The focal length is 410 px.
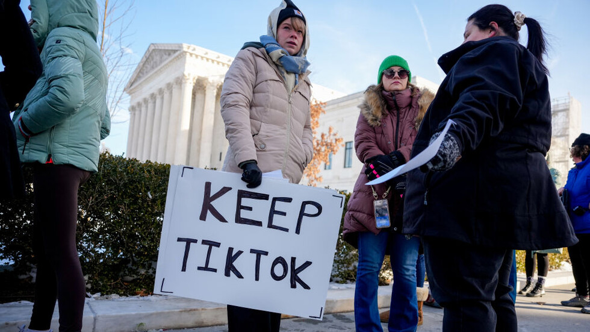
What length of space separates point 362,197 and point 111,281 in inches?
95.8

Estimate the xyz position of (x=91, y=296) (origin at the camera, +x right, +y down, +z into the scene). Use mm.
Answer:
(-1759, 1131, 3574)

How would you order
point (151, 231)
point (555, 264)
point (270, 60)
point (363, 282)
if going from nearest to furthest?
point (270, 60), point (363, 282), point (151, 231), point (555, 264)

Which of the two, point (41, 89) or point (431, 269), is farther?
point (41, 89)

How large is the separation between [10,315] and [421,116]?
3183 mm

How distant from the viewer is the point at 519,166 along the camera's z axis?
176 centimetres

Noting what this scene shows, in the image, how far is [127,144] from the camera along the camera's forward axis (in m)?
56.2

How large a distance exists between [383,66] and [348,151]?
31.8 meters

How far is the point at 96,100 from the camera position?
253 centimetres

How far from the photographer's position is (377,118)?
323 cm

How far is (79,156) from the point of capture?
92.2 inches

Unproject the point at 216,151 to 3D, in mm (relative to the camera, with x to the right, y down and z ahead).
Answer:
(-8421, -1549, 44250)

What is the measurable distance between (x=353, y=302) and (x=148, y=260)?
207cm

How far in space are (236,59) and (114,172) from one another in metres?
1.96

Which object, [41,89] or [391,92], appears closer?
[41,89]

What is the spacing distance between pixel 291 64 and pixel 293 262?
1.14 metres

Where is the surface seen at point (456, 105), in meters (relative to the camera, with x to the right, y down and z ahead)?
(0.65, -0.24, 1.67)

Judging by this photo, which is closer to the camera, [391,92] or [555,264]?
[391,92]

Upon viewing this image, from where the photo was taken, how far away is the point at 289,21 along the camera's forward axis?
2.53 m

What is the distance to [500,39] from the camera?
1845 mm

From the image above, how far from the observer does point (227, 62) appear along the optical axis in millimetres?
40750

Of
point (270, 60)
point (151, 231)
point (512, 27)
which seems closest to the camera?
point (512, 27)

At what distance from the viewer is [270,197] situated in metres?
2.23
